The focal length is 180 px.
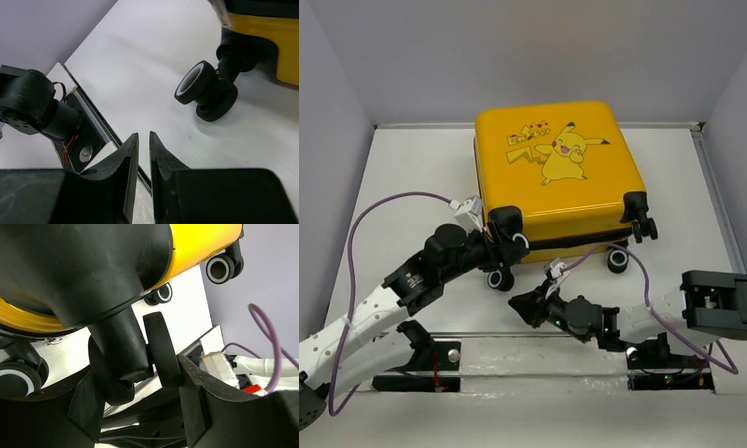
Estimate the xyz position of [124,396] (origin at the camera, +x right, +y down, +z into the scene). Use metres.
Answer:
(-0.016, 0.035, 0.110)

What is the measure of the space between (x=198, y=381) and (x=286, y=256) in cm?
67.8

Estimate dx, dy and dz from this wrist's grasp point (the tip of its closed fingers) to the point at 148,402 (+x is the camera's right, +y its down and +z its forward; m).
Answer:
(0.003, 0.062, 0.071)

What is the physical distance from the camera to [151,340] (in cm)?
11.0

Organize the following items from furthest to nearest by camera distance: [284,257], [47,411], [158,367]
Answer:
[284,257] → [158,367] → [47,411]

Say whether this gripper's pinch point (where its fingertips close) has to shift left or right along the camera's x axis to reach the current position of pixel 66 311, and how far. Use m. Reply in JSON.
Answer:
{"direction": "left", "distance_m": 0.033}

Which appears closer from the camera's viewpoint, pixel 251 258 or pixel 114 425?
pixel 114 425

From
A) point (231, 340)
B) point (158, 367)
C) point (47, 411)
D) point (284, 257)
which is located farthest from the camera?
point (231, 340)

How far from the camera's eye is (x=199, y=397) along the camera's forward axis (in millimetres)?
78

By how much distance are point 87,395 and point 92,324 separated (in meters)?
0.036

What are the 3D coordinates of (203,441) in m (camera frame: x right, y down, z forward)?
(0.023, 0.044, 0.078)

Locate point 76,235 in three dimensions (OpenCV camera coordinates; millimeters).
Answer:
(-28, -39, 69)

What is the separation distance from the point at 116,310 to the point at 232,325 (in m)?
0.743

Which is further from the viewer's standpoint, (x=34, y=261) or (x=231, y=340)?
(x=231, y=340)

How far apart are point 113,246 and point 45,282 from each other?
0.033m

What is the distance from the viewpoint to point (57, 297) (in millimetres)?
81

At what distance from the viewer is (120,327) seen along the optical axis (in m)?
0.090

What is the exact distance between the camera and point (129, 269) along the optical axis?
8.5 centimetres

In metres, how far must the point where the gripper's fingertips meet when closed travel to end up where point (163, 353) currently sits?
0.044

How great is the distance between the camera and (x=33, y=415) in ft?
0.172

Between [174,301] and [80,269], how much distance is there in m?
0.485

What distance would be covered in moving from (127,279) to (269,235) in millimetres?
691

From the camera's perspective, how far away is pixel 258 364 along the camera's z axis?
40.5cm

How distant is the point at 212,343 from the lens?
0.701 m

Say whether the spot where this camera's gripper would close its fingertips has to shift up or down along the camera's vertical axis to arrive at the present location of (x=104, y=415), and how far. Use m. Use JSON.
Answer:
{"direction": "down", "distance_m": 0.126}

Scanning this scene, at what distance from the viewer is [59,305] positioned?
3.25 inches
